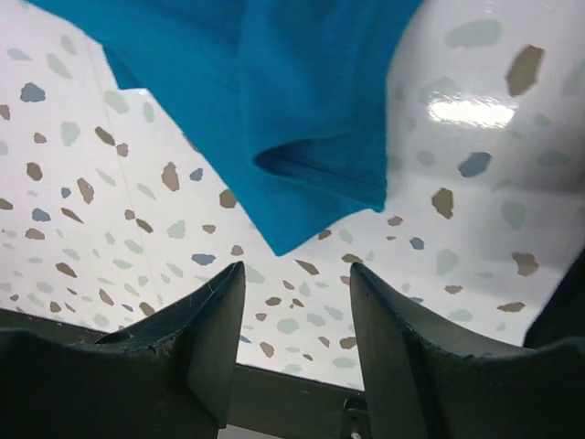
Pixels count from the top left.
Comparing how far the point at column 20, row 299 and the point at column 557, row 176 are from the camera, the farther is the point at column 20, row 299.
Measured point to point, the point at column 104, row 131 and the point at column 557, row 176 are 25 cm apart.
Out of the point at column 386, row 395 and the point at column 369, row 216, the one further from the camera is the point at column 369, row 216.
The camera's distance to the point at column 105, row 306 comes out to 33 cm.
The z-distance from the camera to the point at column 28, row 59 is 20 cm.
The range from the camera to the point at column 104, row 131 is 22 cm.
